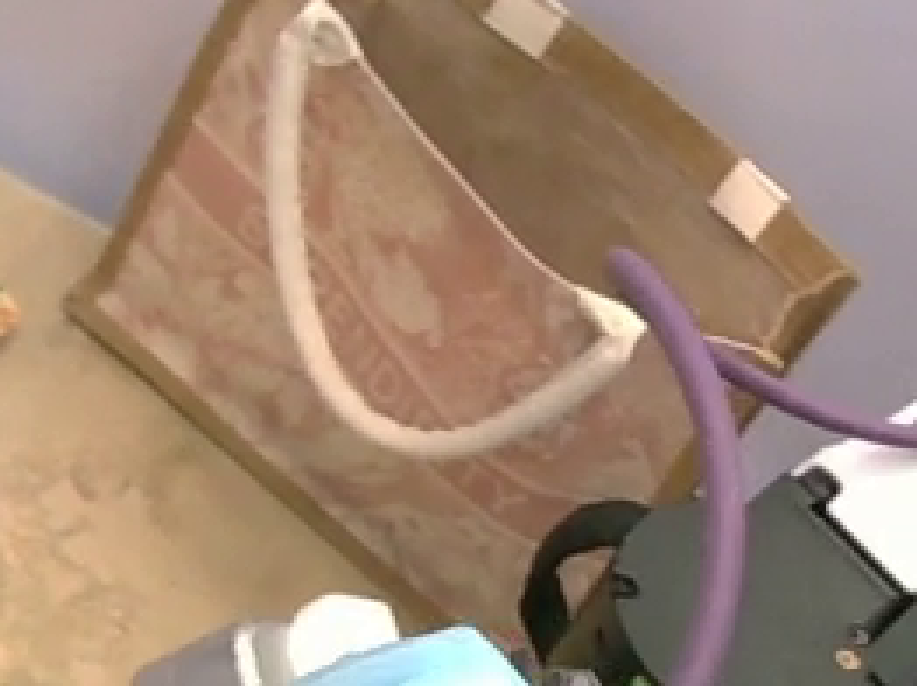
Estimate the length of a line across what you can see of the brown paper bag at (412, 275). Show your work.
Actual size ≈ 30.5 cm
Edges: (250, 467), (608, 45)
Size in pixels = √((608 − 250)² + (467 − 45)²) = 553 px
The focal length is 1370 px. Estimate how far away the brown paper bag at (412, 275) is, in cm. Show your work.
Distance from the camera = focal length × actual size ÷ size in pixels = 1370 × 30.5 ÷ 553 = 75.6 cm
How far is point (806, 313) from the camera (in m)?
0.684
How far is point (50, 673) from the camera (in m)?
0.591
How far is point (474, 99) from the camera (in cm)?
77.1
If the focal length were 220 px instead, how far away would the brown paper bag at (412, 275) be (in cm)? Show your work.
Distance from the camera = focal length × actual size ÷ size in pixels = 220 × 30.5 ÷ 553 = 12.1 cm
